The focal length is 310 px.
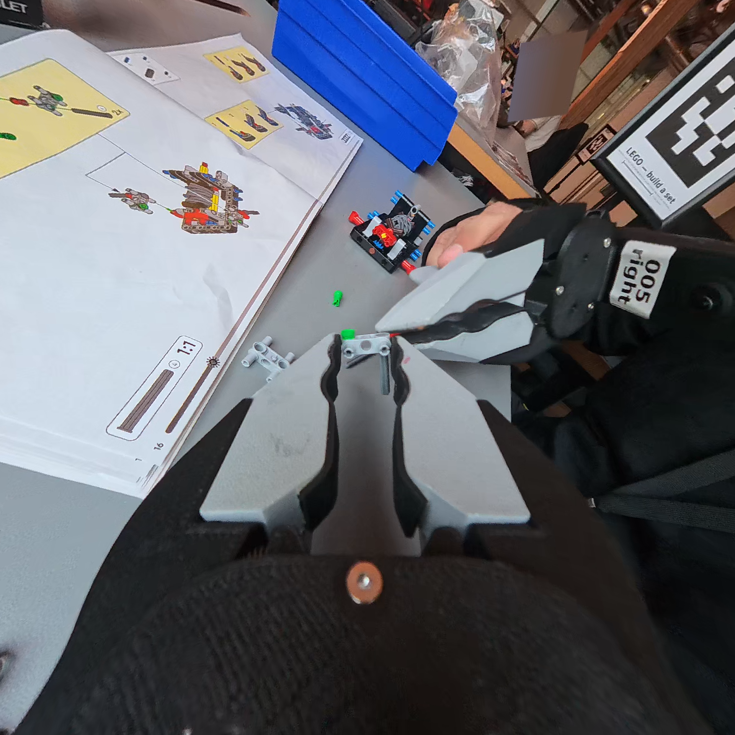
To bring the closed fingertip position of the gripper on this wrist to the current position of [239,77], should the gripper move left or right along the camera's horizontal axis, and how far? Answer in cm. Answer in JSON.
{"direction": "left", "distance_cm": 14.3}

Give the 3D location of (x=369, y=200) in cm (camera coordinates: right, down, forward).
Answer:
(0.2, -20.1, 37.1)

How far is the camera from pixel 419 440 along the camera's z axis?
3.17 inches

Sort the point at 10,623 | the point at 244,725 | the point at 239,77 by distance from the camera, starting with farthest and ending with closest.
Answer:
the point at 239,77 → the point at 10,623 → the point at 244,725

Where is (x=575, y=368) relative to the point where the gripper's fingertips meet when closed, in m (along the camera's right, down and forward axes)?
(0.351, 0.017, 0.367)

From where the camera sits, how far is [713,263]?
14.3 cm

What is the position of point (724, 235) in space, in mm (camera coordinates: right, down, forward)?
(1227, -454, 1059)

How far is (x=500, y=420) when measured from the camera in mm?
87

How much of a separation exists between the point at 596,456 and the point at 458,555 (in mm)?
327

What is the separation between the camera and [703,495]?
0.23 meters

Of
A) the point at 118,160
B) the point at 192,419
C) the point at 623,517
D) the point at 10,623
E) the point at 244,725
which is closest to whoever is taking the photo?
the point at 244,725

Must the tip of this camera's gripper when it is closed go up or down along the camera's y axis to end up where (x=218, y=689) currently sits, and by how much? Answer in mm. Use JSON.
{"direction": "down", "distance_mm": 56}

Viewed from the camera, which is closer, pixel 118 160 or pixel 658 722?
pixel 658 722

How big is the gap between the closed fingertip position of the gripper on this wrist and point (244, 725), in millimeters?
130

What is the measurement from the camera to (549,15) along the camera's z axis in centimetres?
480.1

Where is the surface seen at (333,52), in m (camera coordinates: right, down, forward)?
(-0.047, -0.440, 0.431)

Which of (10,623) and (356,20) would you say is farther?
(356,20)

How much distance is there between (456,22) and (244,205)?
2.480 feet

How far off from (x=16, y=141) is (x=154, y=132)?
7.6cm

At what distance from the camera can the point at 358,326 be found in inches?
9.47

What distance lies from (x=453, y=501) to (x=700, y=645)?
277mm

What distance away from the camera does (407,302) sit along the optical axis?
0.15m

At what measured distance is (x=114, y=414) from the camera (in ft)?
0.41

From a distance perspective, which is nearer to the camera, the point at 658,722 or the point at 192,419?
the point at 658,722

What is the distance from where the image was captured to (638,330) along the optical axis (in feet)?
1.15

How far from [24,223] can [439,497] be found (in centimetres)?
21.5

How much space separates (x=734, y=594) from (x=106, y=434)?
1.193 ft
